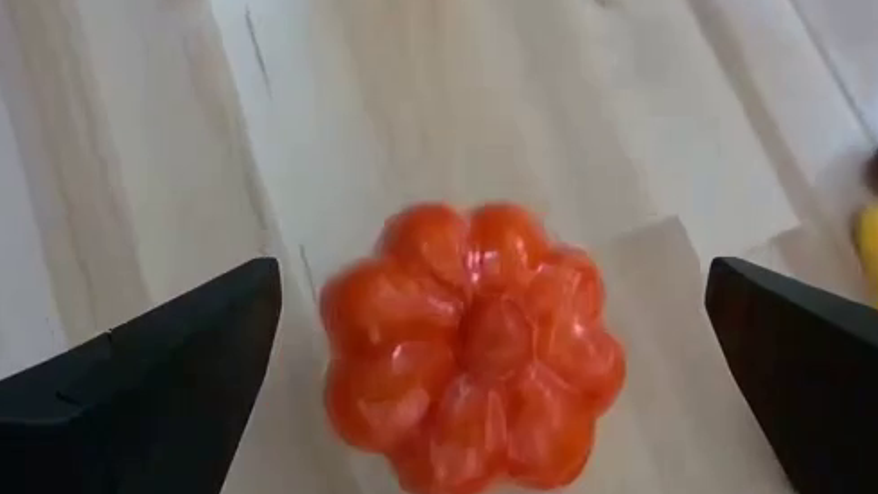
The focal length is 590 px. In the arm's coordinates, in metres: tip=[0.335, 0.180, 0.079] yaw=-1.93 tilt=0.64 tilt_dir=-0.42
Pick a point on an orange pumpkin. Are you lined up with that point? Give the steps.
Orange pumpkin: at (471, 342)
Where the gripper would land if lowered straight down: (491, 303)
Offset right in the picture ≈ -0.004 m
Offset up in the picture ≈ -0.009 m
Picture right, in the arm's axes = (cos(yaw), sin(yaw)) = (cos(-1.93), sin(-1.93)) = (-0.352, -0.936)
Picture up, in the arm's axes = (-sin(yaw), cos(yaw)) = (0.936, -0.352)
Move = offset right * picture right + offset up * picture up = -0.004 * (-0.352, -0.936) + (-0.009) * (0.936, -0.352) = (-0.007, 0.007) m
Goal = tip + move = (0.335, 0.180) + (-0.007, 0.007) = (0.328, 0.187) m
Distance to move = sqrt((-0.007)^2 + 0.007^2) = 0.010 m
Lined up (within 0.02 m)? 0.010 < 0.02, so yes
